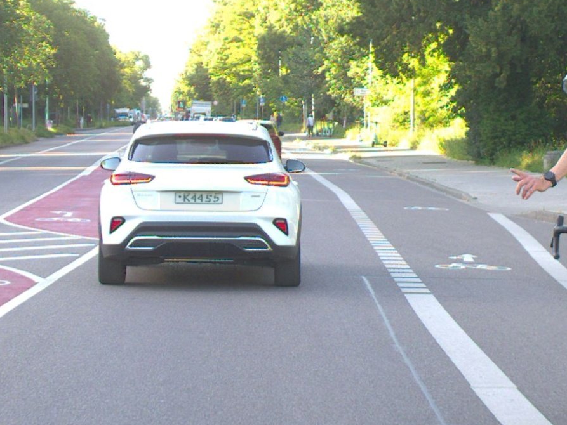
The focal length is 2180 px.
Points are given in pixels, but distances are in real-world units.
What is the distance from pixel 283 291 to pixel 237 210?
1.55 meters

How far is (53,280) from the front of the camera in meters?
20.2

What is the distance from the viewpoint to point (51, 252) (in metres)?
24.3

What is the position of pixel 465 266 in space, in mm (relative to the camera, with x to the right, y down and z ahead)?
(1985, 585, 23826)

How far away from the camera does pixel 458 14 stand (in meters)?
60.5

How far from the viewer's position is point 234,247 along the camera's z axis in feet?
59.6

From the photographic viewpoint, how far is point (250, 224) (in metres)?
18.2

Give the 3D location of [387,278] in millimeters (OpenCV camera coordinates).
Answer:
(1027, 648, 21473)

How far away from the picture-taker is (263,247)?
18202mm

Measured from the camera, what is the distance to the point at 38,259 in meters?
23.0

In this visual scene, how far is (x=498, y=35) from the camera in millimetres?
59630

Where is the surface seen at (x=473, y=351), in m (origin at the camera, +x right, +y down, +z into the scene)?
(1.26, 0.92, 14.51)

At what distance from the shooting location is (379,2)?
67793mm
